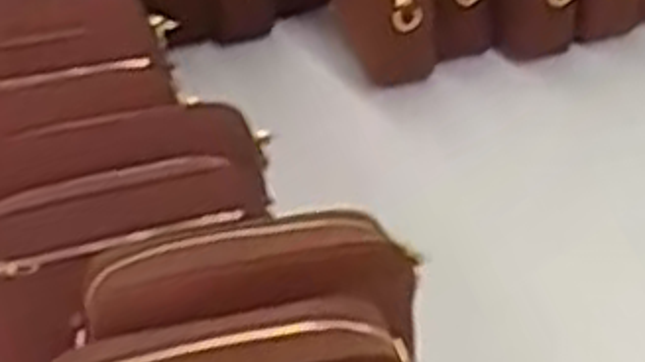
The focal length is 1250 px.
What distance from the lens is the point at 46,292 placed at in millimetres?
749

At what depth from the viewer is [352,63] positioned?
1.172m

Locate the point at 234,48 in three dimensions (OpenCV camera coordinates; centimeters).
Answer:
(-8.3, -12.7, 120.0)

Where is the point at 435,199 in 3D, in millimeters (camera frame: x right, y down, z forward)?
(90, 15, 997)

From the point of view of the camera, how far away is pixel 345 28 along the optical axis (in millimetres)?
1197

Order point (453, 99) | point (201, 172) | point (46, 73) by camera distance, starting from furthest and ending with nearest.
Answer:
point (453, 99) > point (46, 73) > point (201, 172)

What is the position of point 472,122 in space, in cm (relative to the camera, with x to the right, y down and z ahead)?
(12.9, -5.0, 107.0)

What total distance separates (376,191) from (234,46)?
0.246 m

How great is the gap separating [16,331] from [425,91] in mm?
484

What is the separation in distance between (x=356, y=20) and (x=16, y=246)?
19.41 inches

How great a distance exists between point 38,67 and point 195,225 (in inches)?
10.32

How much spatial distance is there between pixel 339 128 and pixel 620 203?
11.76 inches

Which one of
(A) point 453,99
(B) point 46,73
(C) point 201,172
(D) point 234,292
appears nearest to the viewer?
(D) point 234,292

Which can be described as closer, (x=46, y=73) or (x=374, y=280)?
(x=374, y=280)

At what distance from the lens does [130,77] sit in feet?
3.196

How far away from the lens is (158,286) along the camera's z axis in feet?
2.341

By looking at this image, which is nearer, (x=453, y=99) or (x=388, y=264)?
(x=388, y=264)

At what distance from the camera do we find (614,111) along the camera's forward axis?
1.007 m

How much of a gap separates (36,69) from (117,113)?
0.070 metres

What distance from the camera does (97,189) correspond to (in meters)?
0.777

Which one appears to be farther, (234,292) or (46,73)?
(46,73)

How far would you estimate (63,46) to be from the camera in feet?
3.162

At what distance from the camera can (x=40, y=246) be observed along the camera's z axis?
2.504ft
